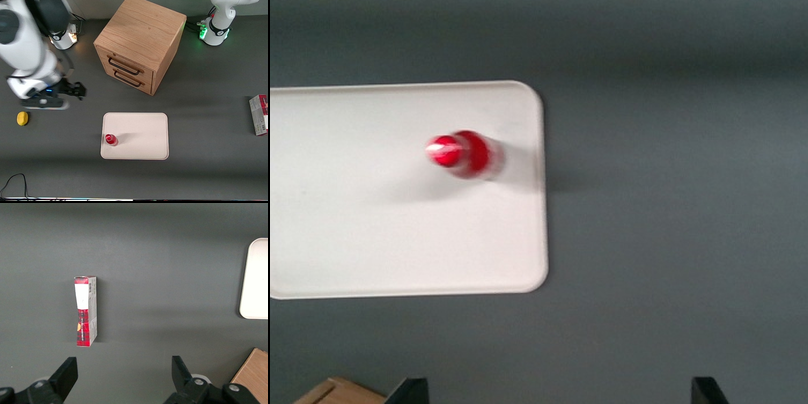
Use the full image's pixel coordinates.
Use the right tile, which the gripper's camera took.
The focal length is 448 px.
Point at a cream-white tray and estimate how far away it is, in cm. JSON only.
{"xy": [347, 233], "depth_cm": 56.9}
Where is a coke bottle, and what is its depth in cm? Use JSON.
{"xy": [463, 154], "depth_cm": 42.1}
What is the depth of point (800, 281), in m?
0.594
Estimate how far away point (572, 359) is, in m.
0.596
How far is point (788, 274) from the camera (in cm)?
59.2
